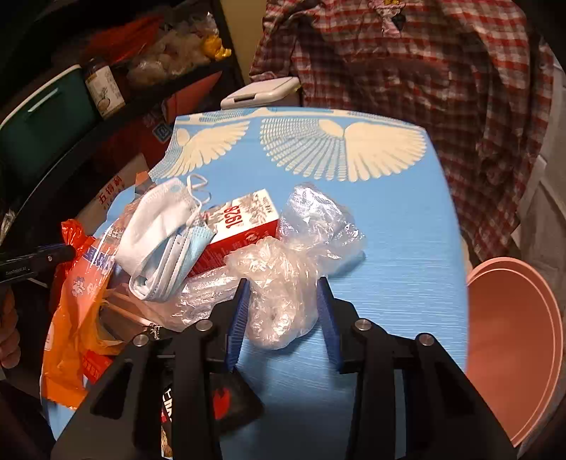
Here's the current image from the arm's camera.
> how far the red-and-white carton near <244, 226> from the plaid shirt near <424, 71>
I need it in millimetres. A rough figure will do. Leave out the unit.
529
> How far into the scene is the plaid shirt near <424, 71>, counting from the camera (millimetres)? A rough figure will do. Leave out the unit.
311
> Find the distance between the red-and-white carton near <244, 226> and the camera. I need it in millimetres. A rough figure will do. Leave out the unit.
157
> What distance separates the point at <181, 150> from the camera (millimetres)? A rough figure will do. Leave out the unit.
367
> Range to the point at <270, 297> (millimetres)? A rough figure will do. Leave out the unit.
121
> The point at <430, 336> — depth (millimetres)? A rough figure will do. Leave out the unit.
63
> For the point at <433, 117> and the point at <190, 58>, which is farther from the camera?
point at <190, 58>
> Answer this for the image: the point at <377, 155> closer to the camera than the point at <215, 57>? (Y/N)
Y.
